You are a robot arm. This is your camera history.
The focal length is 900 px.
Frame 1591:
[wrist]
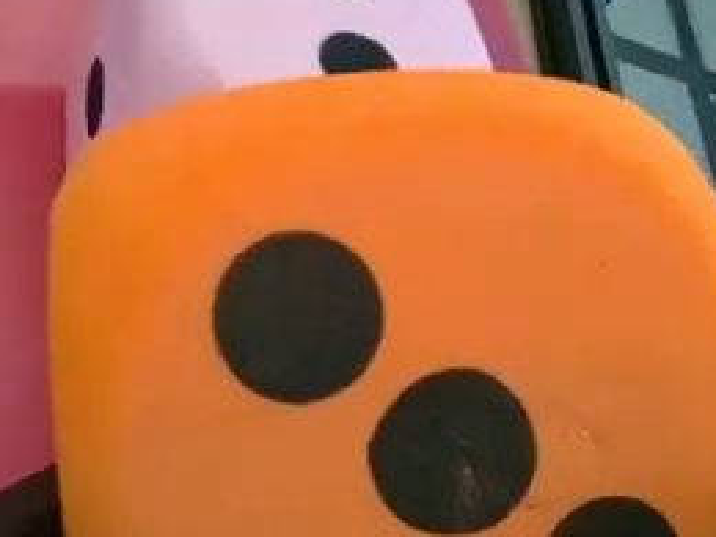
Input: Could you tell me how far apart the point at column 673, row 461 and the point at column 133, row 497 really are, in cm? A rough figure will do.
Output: 5 cm
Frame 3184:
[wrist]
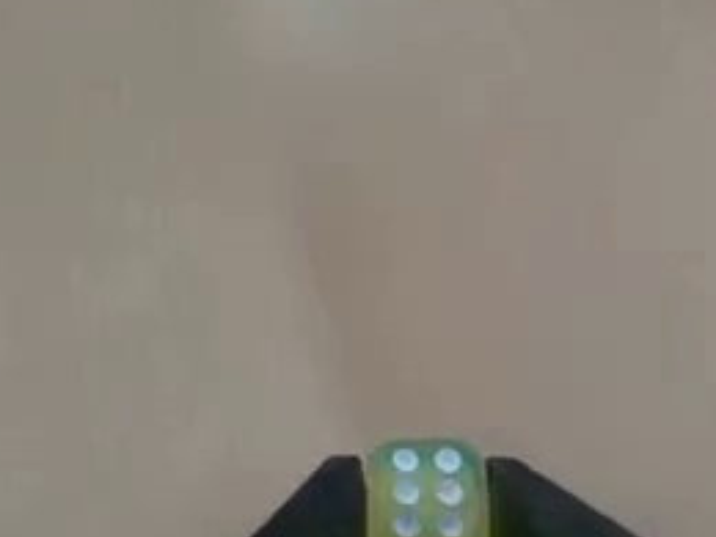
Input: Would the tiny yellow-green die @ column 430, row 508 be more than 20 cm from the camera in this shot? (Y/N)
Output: N
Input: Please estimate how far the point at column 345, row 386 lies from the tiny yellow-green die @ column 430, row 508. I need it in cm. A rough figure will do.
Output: 3 cm
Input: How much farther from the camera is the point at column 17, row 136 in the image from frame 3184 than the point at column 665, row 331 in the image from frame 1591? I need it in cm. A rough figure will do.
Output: 6 cm
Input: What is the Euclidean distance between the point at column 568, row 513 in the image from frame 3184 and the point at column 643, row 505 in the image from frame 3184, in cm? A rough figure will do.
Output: 3 cm
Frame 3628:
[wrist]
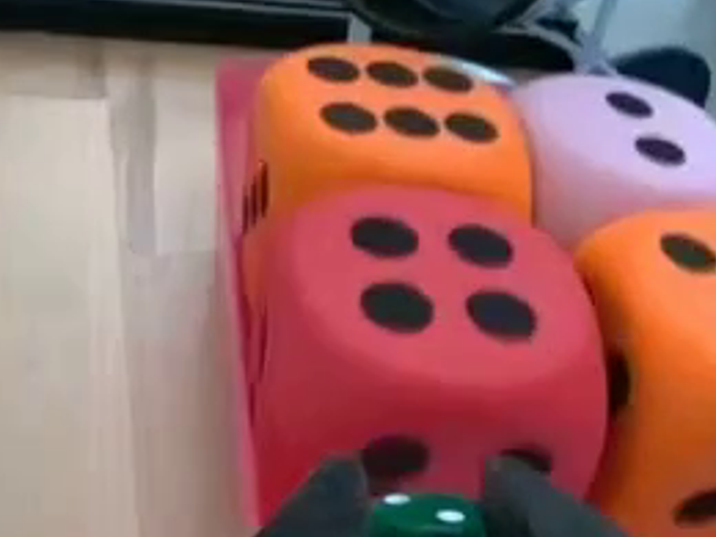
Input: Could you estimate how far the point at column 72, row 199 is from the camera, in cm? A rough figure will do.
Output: 34 cm
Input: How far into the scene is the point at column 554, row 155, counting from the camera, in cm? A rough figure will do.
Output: 27 cm
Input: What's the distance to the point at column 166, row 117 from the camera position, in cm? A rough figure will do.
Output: 40 cm
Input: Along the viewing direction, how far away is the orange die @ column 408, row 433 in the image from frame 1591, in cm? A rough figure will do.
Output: 8 cm
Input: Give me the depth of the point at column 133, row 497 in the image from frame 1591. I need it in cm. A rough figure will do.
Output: 8 cm
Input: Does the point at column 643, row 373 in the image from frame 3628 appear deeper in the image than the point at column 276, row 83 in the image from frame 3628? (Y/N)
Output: N
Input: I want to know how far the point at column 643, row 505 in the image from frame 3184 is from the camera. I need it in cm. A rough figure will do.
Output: 11 cm
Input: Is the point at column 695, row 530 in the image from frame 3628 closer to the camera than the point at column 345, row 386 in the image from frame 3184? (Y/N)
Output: N
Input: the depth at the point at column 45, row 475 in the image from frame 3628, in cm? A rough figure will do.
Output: 24 cm
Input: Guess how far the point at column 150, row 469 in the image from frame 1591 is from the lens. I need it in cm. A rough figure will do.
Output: 8 cm
